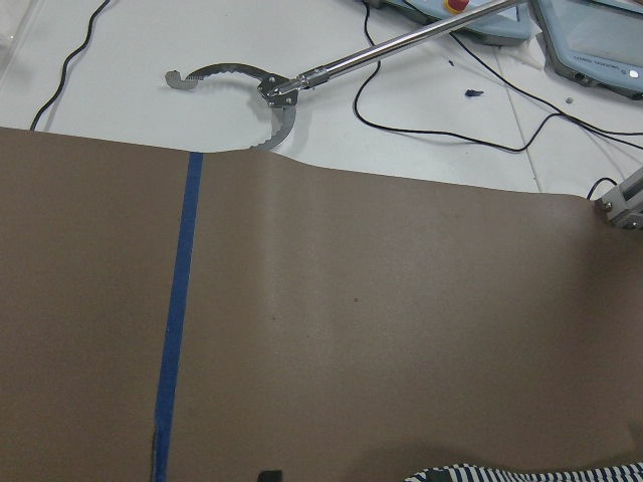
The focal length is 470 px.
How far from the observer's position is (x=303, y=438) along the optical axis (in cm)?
28.0

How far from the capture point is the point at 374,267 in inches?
13.78

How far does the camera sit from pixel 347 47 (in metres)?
0.641

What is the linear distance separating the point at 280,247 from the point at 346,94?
32.5 centimetres

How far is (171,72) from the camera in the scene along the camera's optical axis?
519 mm

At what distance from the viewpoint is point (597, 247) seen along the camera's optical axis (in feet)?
1.352

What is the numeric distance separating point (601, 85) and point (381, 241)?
1.958ft

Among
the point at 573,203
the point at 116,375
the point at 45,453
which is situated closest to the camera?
the point at 45,453

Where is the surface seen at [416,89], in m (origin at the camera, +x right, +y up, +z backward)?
(0.127, 0.208, -0.631)

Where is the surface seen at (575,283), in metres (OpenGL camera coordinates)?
(0.210, -0.033, -0.387)

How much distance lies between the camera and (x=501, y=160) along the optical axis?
0.602 metres

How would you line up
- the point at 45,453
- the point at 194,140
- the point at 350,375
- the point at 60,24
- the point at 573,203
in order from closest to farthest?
the point at 45,453 < the point at 350,375 < the point at 573,203 < the point at 194,140 < the point at 60,24

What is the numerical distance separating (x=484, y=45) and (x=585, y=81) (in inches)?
6.50

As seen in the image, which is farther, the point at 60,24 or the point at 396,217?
the point at 60,24

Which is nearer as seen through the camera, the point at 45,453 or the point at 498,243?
the point at 45,453

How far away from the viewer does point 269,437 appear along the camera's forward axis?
27.5 cm

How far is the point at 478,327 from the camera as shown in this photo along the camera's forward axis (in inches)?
13.58

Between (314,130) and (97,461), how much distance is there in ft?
1.339

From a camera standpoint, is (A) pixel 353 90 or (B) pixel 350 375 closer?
(B) pixel 350 375

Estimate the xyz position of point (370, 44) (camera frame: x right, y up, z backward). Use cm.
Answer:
(6.8, 27.9, -65.5)

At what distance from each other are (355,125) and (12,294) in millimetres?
409

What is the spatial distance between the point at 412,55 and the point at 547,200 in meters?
0.339

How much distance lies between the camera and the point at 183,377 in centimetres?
28.1
